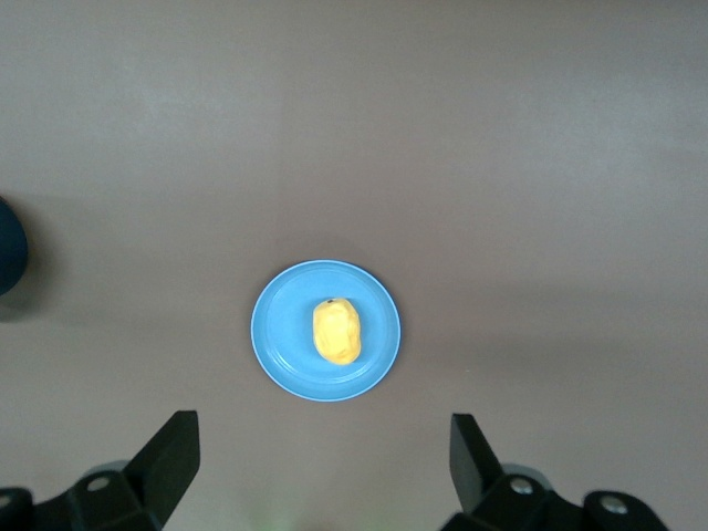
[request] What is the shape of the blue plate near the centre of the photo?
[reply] The blue plate is round.
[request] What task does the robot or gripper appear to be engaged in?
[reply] It appears to be picking up an item from a plate or placing one onto it.
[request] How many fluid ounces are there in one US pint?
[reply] 16 US fluid ounces.
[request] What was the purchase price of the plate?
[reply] The photo cannot tell.
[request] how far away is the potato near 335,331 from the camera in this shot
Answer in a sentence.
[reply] It's about 0.543 meters away.
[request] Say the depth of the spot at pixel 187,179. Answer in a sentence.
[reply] Its depth is about 0.555 meters.
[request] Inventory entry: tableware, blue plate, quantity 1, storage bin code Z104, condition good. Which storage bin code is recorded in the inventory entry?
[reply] The recorded storage bin code is Z104.
